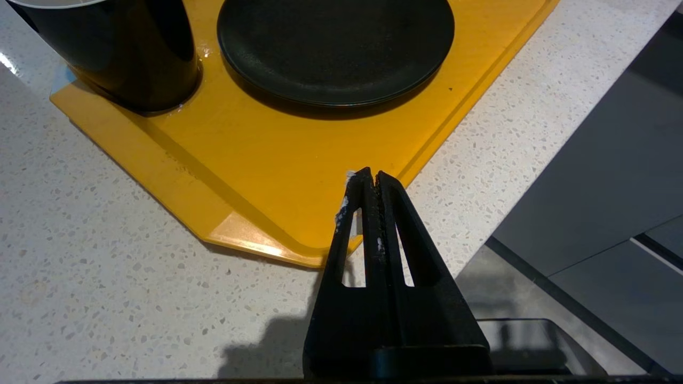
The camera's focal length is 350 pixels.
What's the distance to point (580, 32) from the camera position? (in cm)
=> 32.8cm
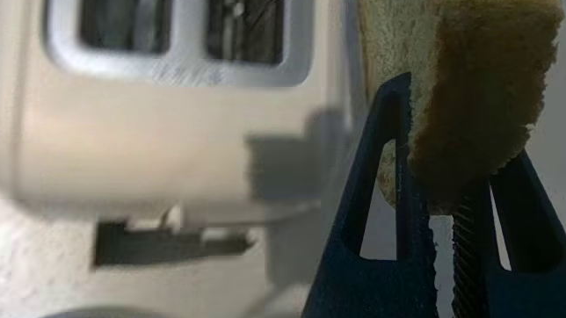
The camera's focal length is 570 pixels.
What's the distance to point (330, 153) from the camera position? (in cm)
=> 19.6cm
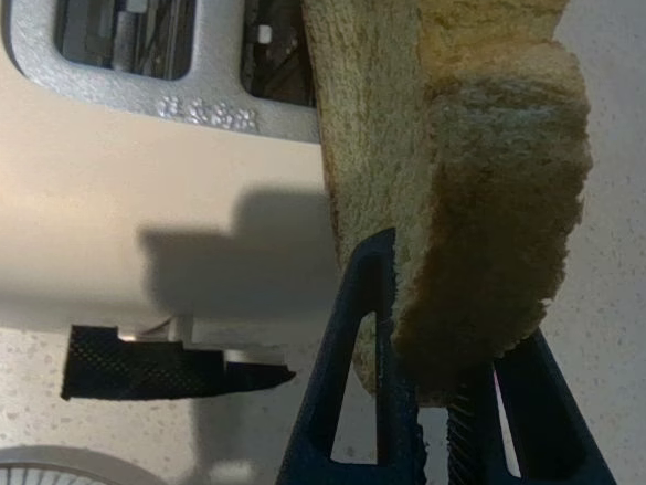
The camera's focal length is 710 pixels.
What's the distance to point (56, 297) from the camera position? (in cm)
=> 14.6cm
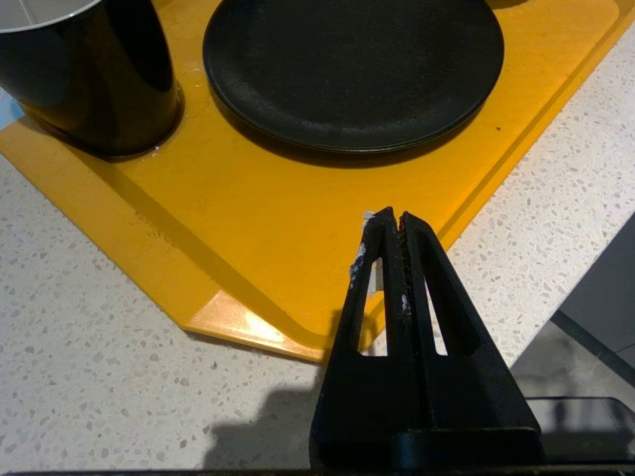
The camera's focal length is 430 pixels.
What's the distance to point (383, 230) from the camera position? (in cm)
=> 12.9cm
